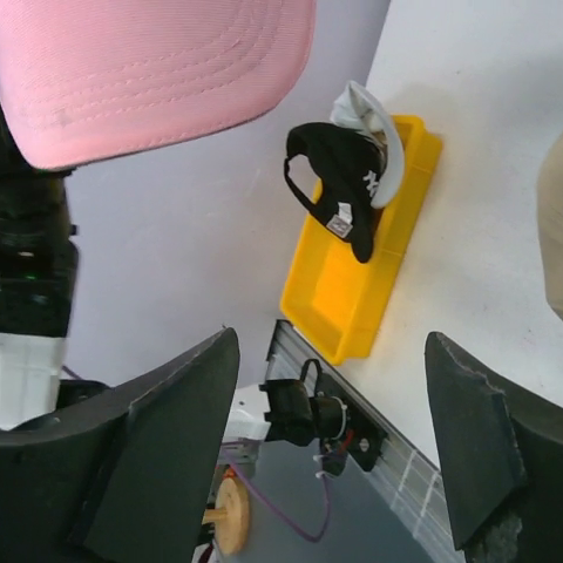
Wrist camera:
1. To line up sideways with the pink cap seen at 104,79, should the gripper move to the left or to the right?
left
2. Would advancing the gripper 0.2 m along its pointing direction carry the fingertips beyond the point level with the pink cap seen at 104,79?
Yes
